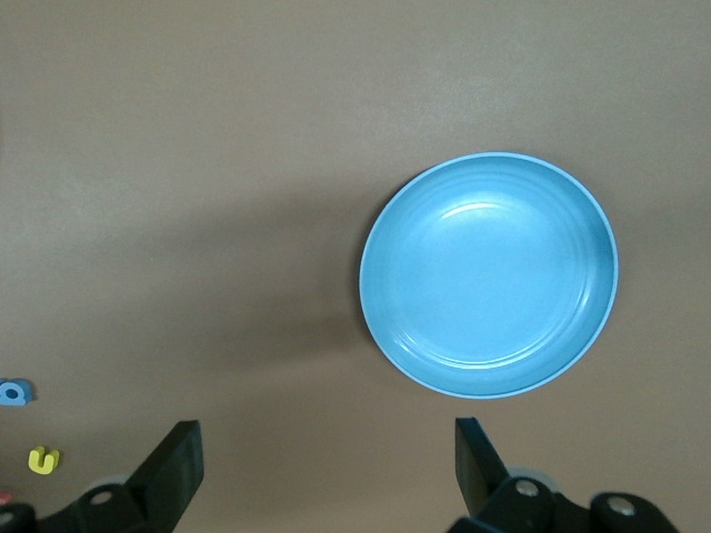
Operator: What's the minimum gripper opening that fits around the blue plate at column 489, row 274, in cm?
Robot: 19.6 centimetres
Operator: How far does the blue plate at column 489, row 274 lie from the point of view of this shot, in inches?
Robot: 13.8 inches
